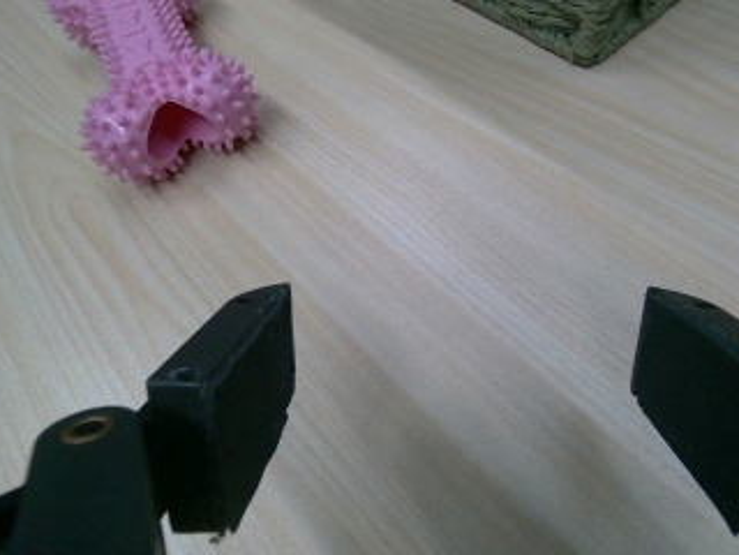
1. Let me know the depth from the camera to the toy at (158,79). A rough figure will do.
17 cm.
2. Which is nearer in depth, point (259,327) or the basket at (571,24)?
Point (259,327).
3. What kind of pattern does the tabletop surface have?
It has a pale wood grain pattern with streaky lines.
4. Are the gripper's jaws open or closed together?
Open
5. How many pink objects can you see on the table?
Just one
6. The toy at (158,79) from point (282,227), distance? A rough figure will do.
6 cm.
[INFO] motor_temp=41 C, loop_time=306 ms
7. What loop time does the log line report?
The log line reports a loop time of 306 ms.
